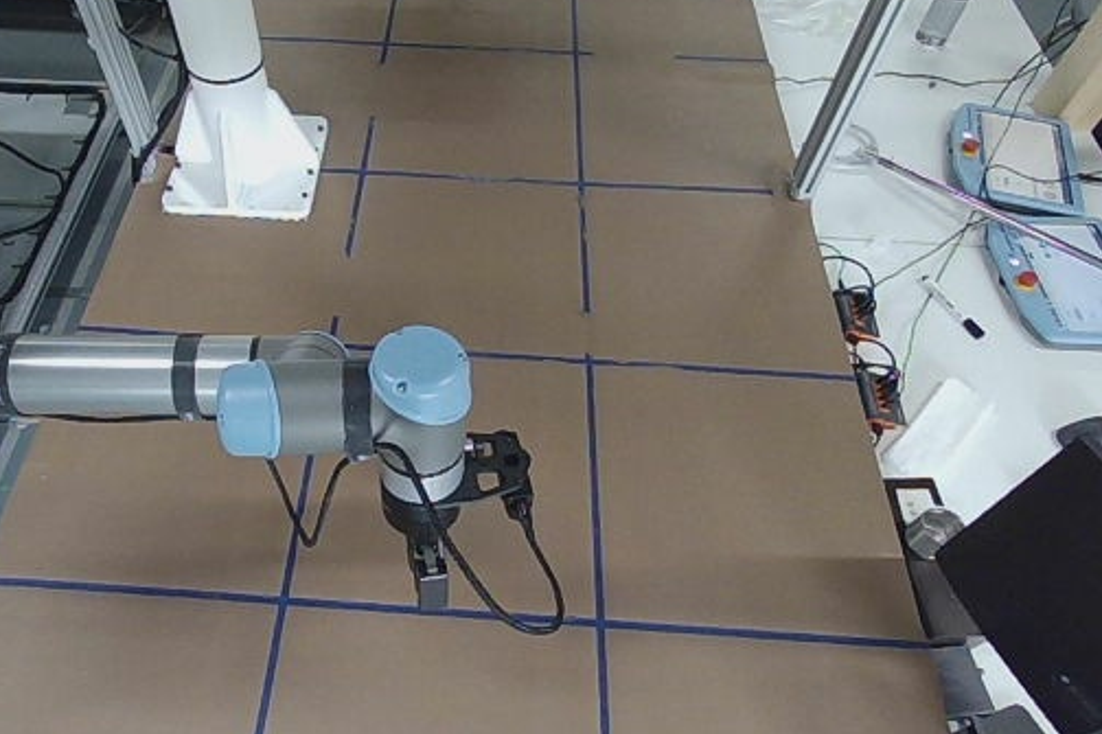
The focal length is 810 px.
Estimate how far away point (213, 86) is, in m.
1.28
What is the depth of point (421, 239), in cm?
138.9
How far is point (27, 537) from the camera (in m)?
1.07
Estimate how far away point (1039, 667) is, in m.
0.89
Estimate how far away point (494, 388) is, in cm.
120.7
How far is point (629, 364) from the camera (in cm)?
123.6
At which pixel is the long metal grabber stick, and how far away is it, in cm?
(862, 145), 168.9 cm
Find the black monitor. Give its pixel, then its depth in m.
(1048, 570), 0.826 m
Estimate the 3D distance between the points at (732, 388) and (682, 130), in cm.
60.6
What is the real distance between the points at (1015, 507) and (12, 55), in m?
3.49
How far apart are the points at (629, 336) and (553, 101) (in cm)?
60.0
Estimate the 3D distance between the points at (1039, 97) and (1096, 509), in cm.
140.1
